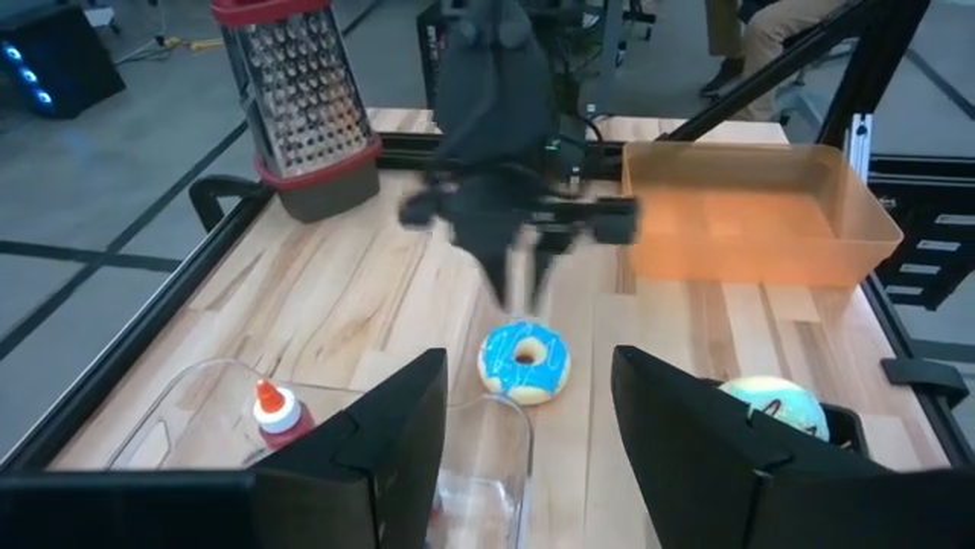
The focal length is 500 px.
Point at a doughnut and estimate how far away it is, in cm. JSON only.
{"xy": [523, 357], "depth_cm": 46.1}
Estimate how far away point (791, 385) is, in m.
0.352
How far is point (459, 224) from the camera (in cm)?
31.4
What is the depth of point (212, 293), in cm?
56.7
